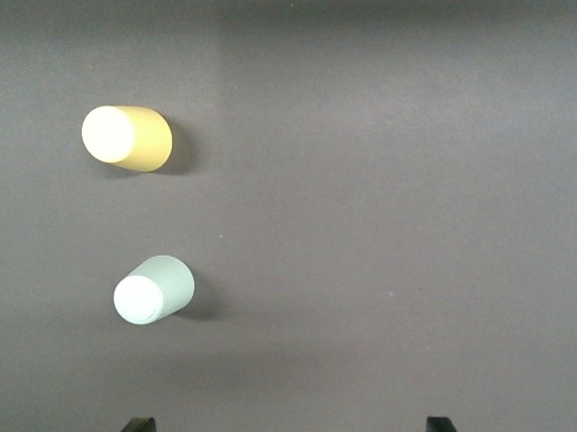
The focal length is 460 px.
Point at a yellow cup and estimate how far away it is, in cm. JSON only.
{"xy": [128, 137], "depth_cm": 47.1}
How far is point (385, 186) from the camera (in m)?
0.549
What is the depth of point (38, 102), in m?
0.547
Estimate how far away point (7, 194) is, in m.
0.572
